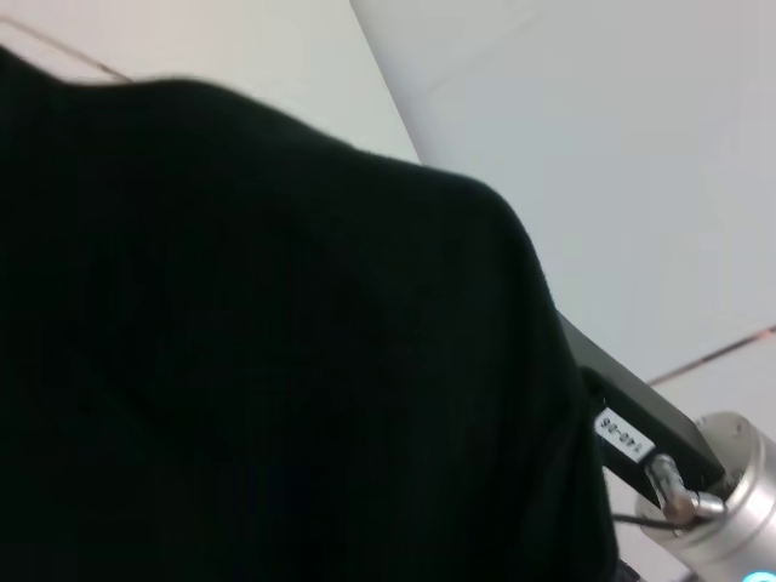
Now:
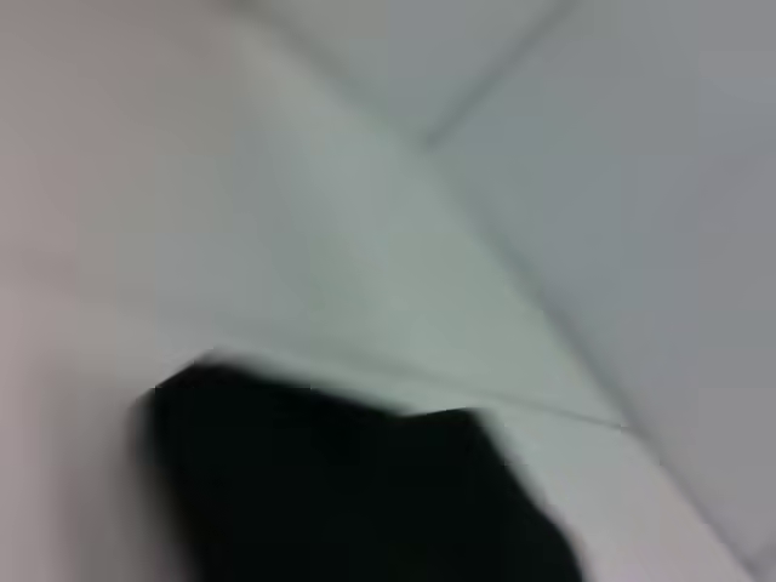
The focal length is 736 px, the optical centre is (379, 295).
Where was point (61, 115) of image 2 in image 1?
out of view
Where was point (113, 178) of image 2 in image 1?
out of view
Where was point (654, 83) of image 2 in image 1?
out of view
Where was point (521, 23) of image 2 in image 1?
out of view
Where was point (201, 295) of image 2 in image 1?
out of view
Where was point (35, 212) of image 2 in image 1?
out of view
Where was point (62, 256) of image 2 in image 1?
out of view
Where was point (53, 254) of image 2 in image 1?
out of view
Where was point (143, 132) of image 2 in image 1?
out of view
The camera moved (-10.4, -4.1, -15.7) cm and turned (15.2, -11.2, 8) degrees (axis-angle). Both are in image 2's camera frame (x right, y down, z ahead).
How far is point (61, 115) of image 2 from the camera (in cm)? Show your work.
In image 1: out of view, so can't triangulate
Estimated depth ≈ 37.2 cm
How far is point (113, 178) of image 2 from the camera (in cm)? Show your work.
In image 1: out of view, so can't triangulate
Estimated depth ≈ 37.1 cm
